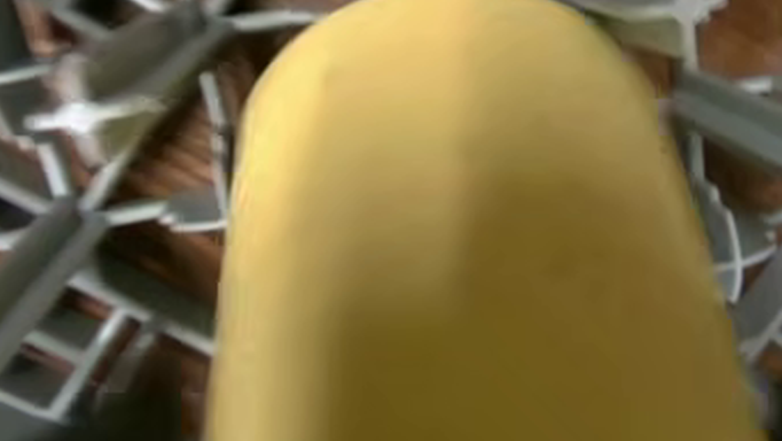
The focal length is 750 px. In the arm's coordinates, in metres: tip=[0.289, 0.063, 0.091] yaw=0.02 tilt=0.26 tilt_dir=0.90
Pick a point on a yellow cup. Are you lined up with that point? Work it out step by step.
Yellow cup: at (475, 260)
Going straight down, the gripper lands at: (409, 188)
Gap right in the picture: about -0.001 m
Gap up in the picture: about 0.026 m (as if seen from straight overhead; perspective puts the point's pixel below the landing spot)
Picture right, in the arm's axes = (cos(yaw), sin(yaw)) = (cos(0.02), sin(0.02)) = (1.000, 0.020)
Picture up, in the arm's axes = (-sin(yaw), cos(yaw)) = (-0.020, 1.000)
Move = gap right * picture right + gap up * picture up = -0.001 * (1.000, 0.020) + 0.026 * (-0.020, 1.000) = (-0.002, 0.026) m
Goal = tip + move = (0.289, 0.063) + (-0.002, 0.026) = (0.287, 0.089) m
Distance to move = sqrt((-0.002)^2 + 0.026^2) = 0.026 m
Lined up (within 0.02 m)? 0.026 >= 0.02, so no
